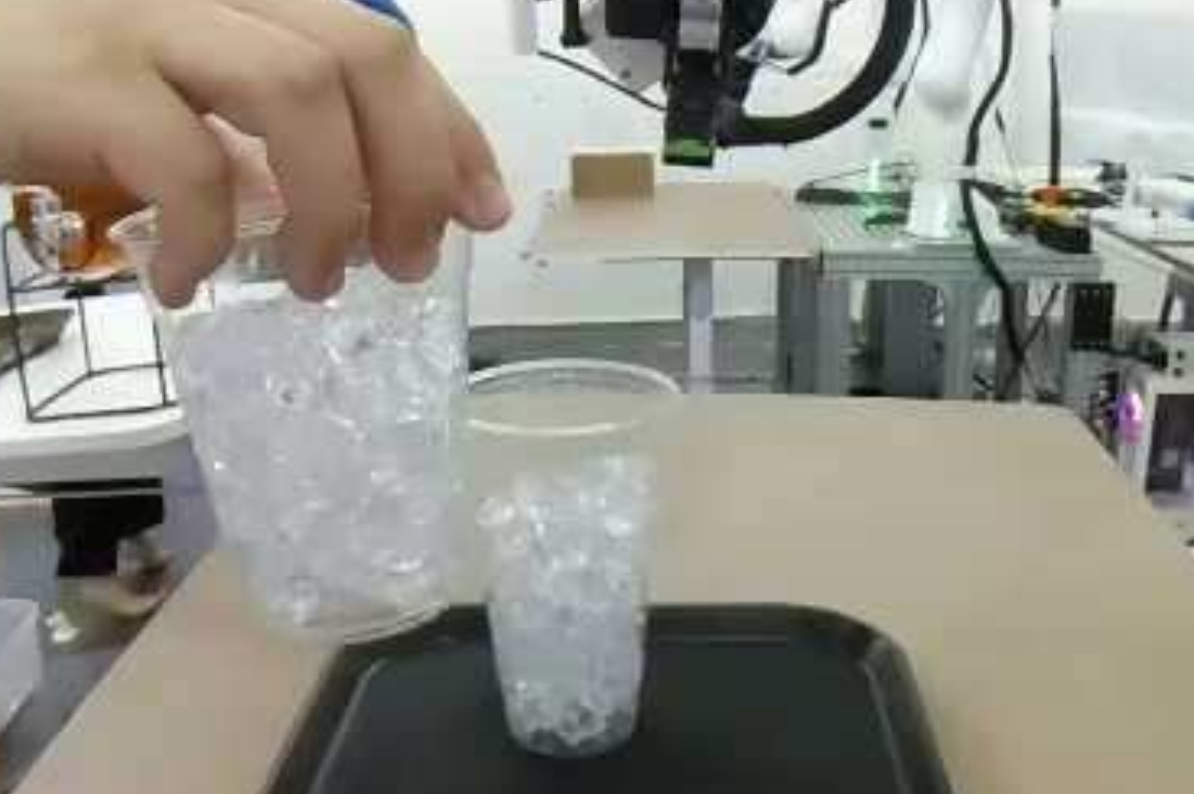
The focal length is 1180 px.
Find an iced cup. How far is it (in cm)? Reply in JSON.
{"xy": [535, 509], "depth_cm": 43.1}
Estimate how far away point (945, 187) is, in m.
2.24
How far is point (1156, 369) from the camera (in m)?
2.54
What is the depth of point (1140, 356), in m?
2.58
